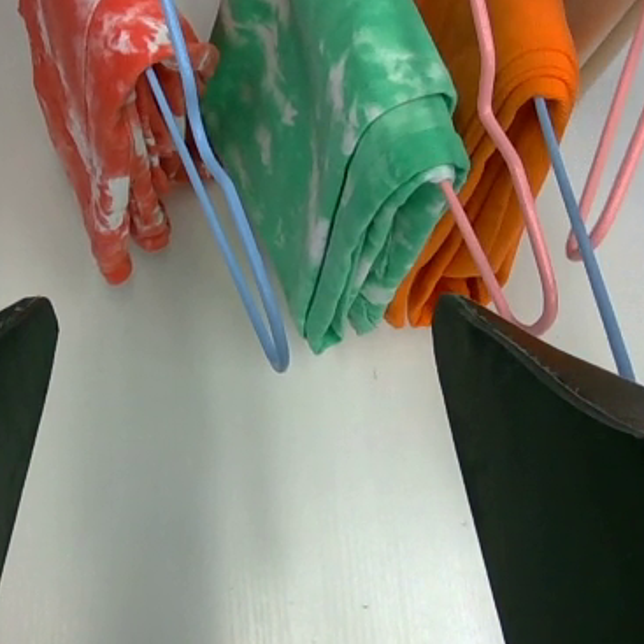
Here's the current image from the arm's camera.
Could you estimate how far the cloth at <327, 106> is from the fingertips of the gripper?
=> 6.8 inches
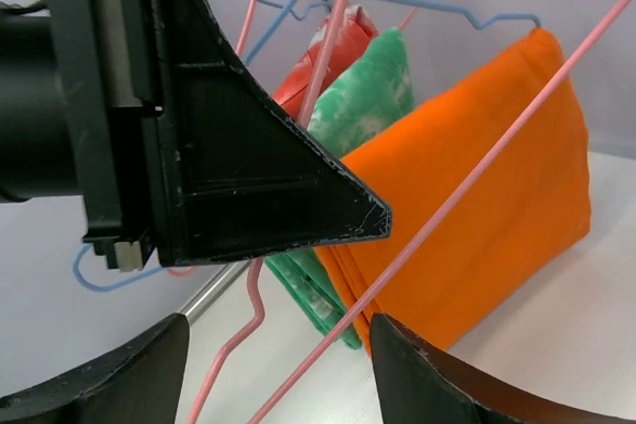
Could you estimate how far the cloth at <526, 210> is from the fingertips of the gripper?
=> 13.4 inches
